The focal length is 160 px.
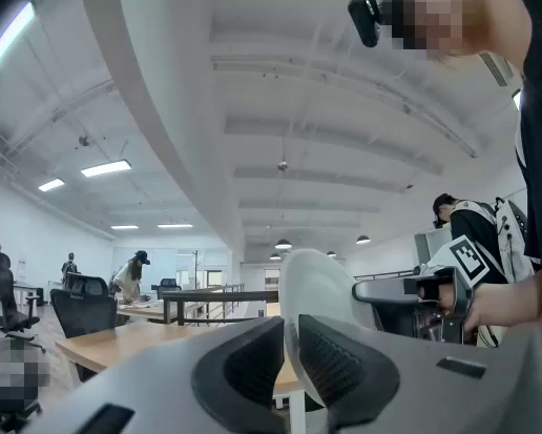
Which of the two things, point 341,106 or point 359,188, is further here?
point 359,188

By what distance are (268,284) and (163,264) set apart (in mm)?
4736

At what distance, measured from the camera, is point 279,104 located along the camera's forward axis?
2.533m

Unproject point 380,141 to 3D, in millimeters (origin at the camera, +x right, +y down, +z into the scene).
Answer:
(2455, -1833, 3052)

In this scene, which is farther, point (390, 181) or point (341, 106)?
point (390, 181)

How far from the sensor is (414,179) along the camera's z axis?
4.165 meters

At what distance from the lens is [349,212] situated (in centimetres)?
612.2

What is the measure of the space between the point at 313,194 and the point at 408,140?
129.69 inches

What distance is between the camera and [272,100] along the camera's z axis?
2455 millimetres

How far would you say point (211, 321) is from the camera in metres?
1.209

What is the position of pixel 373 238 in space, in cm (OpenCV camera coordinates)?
(458.0, 87.0, 624.6)

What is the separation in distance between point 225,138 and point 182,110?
6.509 ft

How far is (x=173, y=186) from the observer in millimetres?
4669

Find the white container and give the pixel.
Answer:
(320, 302)

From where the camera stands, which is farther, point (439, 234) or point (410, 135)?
point (439, 234)

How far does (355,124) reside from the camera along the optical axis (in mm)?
2762

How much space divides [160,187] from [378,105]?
592.2cm

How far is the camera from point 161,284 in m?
2.910
